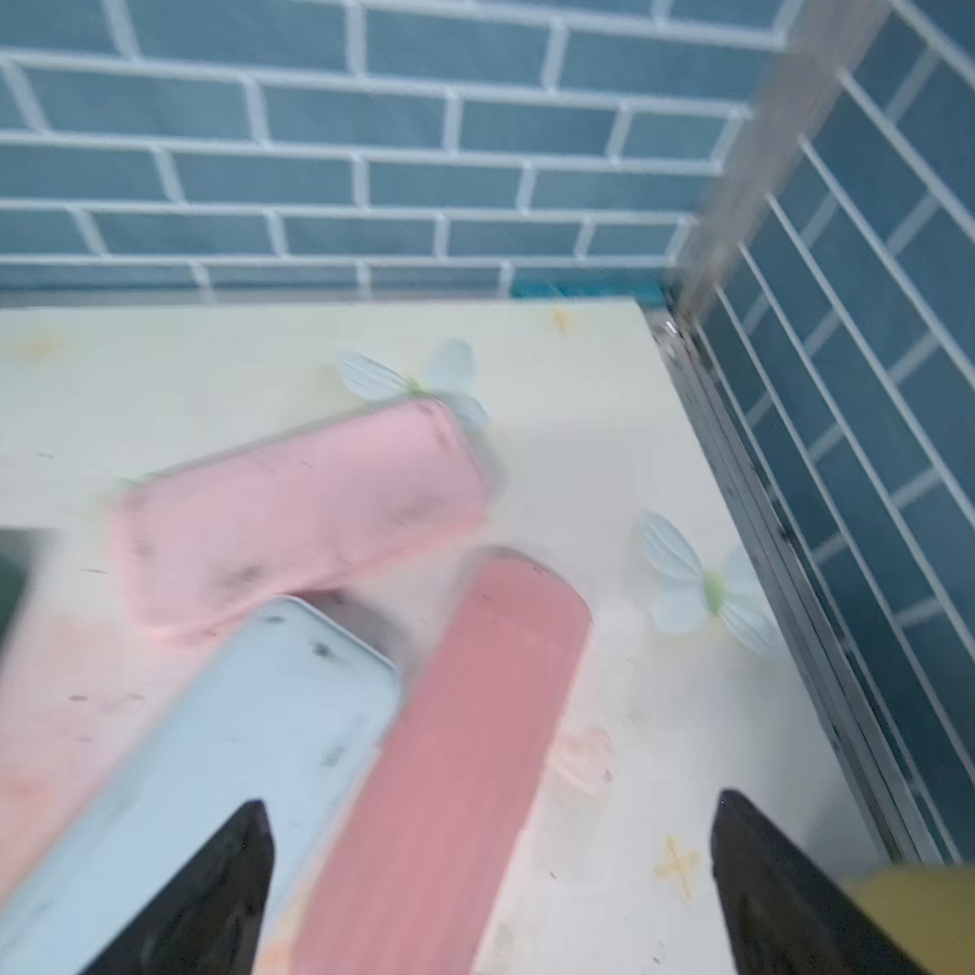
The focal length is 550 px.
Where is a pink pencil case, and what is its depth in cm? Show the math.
Pixel: (283, 516)
Edge pixels: (118, 578), (470, 447)
Apparent size = √((470 − 118)² + (578 − 447)²) = 376 px
Actual size ≈ 20.8 cm
Distance from the camera = focal length × actual size / apparent size = 550 × 20.8 / 376 = 30.4 cm
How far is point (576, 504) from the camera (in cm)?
38.6
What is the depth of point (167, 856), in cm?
22.9
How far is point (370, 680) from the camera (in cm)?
27.5
